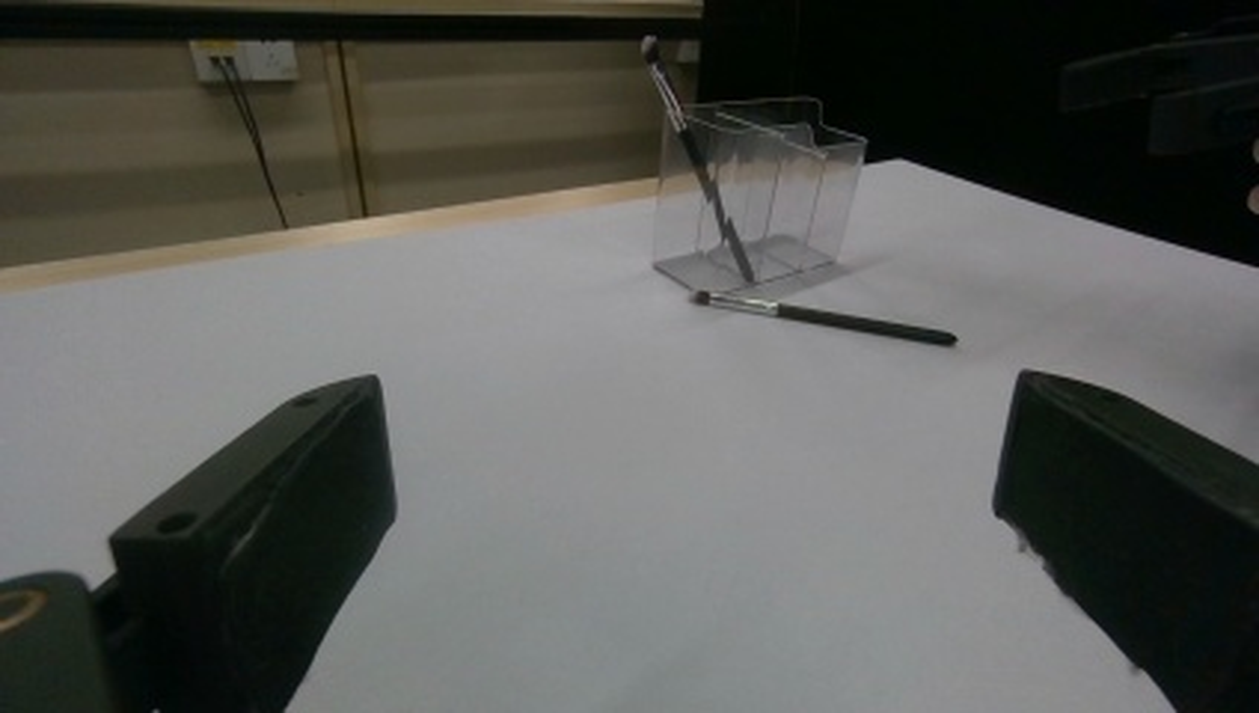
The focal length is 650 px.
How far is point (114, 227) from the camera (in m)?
1.203
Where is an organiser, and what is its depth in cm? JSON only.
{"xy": [779, 161], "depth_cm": 36.6}
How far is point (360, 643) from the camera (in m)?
0.186
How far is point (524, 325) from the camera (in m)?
0.349
